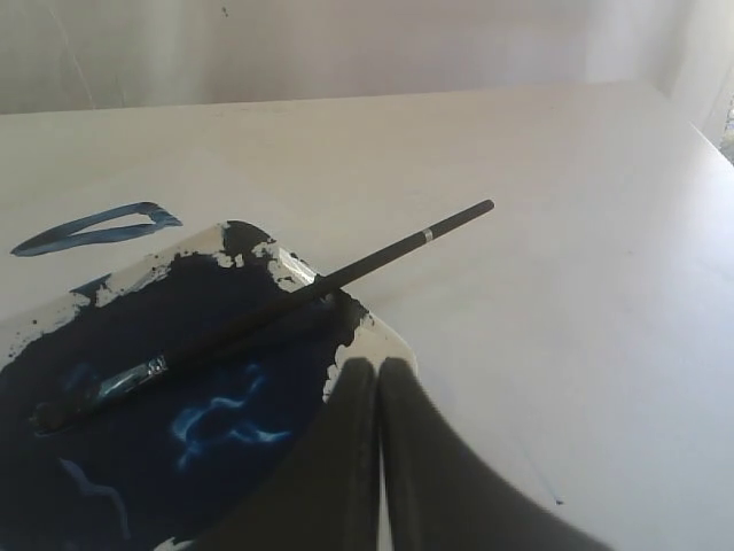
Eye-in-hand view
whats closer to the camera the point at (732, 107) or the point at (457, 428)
the point at (457, 428)

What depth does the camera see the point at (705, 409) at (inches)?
12.1 inches

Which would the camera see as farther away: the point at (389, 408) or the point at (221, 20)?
the point at (221, 20)

